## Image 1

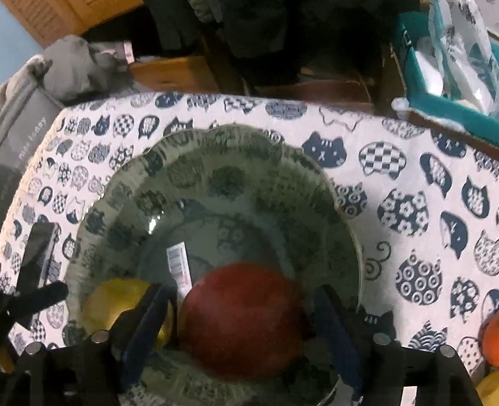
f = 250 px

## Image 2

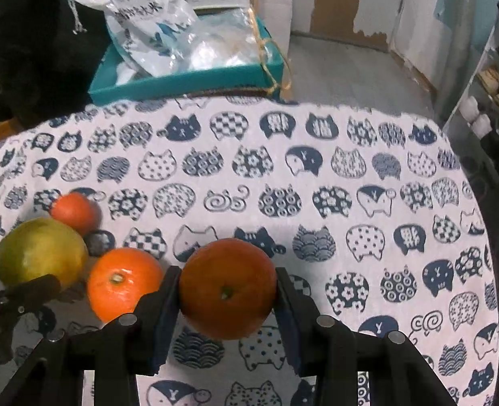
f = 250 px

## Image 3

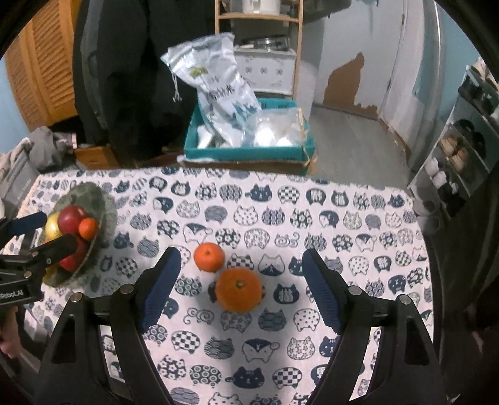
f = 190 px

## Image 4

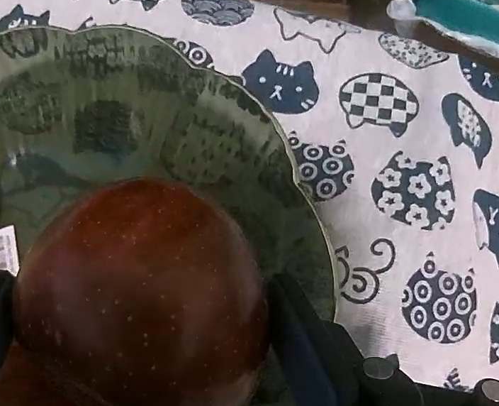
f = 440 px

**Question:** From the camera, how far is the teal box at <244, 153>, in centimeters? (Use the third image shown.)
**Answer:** 47.5 cm

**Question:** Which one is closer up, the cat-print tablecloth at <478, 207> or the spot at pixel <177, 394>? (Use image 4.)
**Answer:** the spot at pixel <177, 394>

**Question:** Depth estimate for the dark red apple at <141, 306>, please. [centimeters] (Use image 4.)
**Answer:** 8.2 cm

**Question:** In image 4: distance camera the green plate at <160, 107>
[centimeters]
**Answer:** 20.9 cm

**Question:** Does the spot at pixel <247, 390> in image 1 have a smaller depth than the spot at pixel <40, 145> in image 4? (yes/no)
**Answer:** yes

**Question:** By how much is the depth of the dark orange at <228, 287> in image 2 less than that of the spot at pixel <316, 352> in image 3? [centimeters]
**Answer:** 10.6 cm

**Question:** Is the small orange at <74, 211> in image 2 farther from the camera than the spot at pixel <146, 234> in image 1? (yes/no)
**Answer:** no

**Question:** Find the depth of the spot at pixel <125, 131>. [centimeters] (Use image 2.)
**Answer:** 25.3 cm

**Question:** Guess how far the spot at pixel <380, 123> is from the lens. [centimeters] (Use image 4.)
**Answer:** 20.2 cm

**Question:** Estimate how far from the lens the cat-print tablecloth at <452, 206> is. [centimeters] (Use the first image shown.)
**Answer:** 15.3 cm

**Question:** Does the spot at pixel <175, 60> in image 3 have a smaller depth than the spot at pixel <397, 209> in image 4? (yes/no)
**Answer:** no

